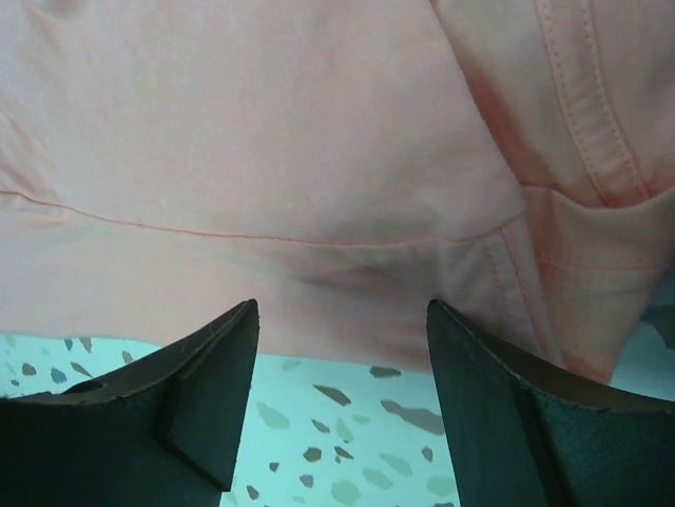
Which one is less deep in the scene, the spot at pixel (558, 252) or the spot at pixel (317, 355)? the spot at pixel (558, 252)
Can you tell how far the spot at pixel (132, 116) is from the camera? 16.8 centimeters
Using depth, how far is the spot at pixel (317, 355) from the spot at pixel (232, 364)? 7.1 centimeters
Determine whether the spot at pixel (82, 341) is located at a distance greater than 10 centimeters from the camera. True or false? true
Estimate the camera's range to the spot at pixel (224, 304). 19.2 centimeters
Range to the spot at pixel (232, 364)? 11.5 centimeters
